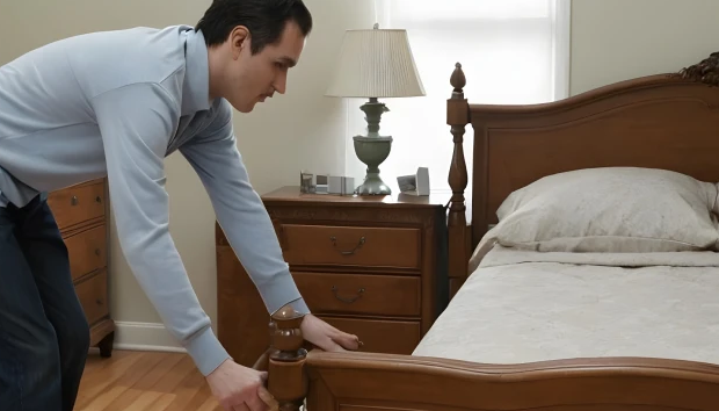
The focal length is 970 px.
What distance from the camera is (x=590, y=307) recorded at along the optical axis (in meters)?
2.28

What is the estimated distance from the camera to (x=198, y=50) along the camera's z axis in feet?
5.61

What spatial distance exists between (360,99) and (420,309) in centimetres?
91

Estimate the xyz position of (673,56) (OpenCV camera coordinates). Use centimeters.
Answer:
(113, -54, 354)

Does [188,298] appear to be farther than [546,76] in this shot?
No

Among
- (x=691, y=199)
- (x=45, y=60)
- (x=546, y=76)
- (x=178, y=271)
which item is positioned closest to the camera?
(x=178, y=271)

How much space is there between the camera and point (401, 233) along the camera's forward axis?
11.1 feet

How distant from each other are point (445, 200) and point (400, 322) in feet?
1.64

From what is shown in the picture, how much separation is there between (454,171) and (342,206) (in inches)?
16.7

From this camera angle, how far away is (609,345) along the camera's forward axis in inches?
75.7

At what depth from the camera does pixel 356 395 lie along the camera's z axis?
154cm

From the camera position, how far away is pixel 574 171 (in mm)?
3367

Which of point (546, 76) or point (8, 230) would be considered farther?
point (546, 76)

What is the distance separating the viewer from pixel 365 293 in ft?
11.2

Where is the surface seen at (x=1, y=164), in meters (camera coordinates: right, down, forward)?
(-0.70, -0.08, 1.87)

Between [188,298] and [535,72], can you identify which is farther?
[535,72]

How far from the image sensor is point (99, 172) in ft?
6.35

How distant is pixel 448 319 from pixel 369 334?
4.08ft

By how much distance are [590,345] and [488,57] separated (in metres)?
1.97

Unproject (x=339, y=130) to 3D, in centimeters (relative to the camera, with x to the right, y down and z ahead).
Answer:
(-8, -30, 389)

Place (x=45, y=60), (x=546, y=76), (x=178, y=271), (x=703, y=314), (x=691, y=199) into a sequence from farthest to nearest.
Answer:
(x=546, y=76), (x=691, y=199), (x=703, y=314), (x=45, y=60), (x=178, y=271)

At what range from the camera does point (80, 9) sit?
4013mm

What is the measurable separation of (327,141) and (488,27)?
2.52 ft
